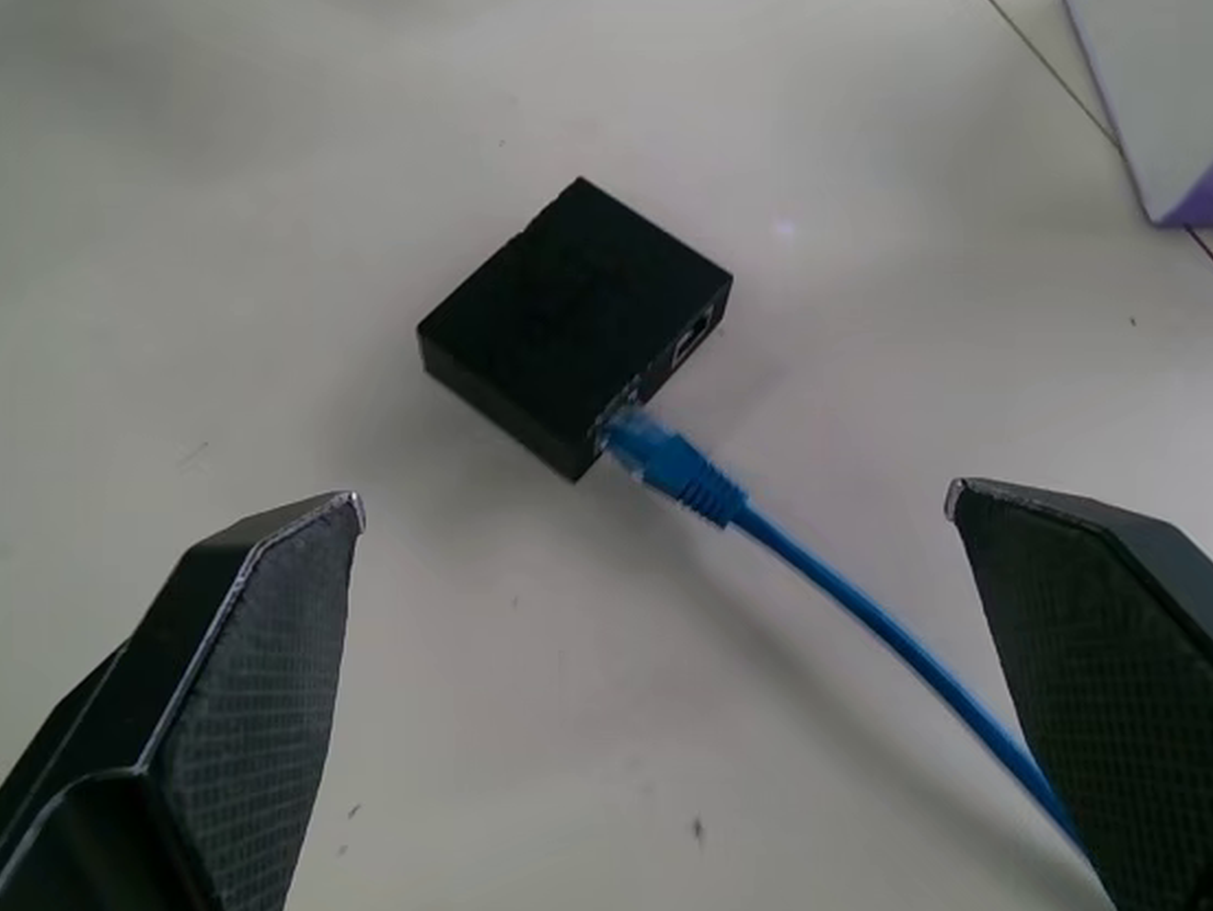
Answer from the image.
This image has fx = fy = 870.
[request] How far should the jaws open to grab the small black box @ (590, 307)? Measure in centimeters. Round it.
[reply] around 6 cm
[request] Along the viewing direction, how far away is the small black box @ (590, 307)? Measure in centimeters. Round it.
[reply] around 19 cm
